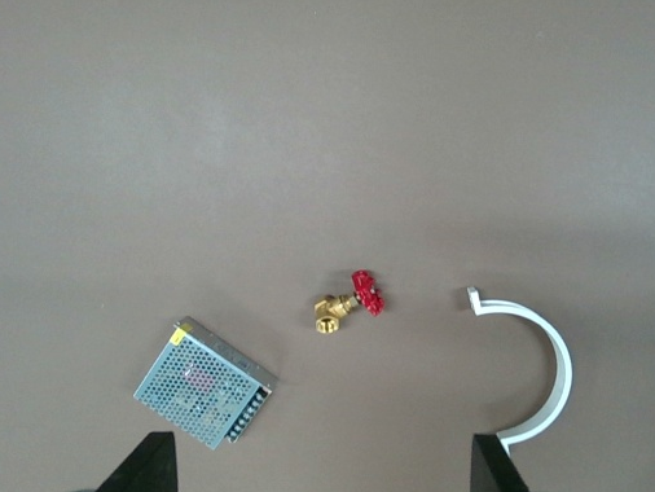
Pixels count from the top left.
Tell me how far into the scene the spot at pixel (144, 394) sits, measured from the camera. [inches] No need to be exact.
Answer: I'd say 22 in.
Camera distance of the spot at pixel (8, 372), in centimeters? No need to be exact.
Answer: Close to 61 cm.
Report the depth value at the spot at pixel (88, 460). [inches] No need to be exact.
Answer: 24 in or so.
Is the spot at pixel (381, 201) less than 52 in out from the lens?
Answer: yes
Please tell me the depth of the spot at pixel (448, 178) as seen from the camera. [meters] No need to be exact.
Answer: The spot at pixel (448, 178) sits about 0.54 m away.
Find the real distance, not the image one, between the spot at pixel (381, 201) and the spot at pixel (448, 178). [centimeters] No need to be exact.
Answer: I get 8 cm.
